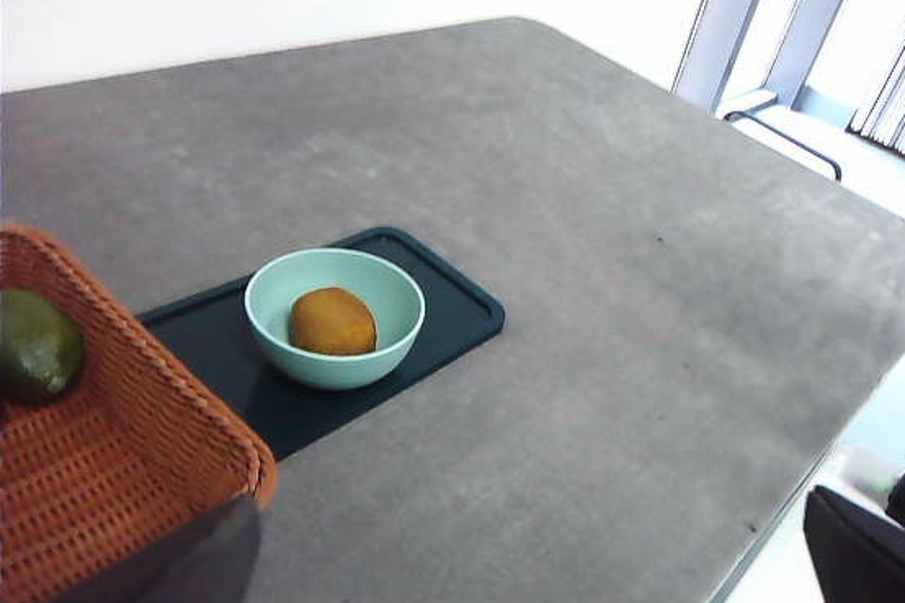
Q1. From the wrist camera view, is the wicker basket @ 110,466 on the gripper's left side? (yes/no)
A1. Yes.

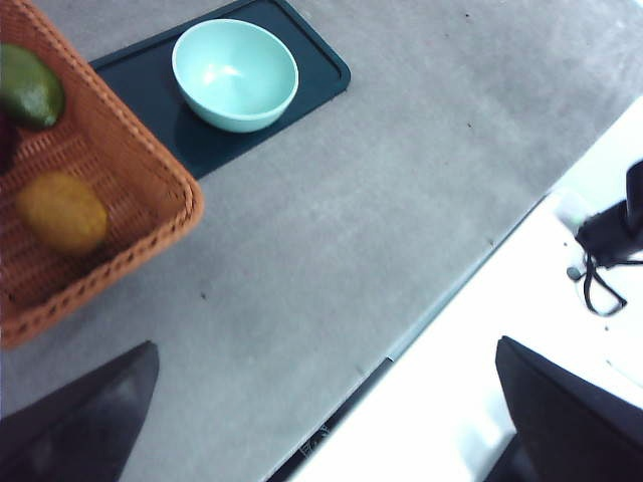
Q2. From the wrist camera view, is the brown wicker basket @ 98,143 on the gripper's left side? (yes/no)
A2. Yes.

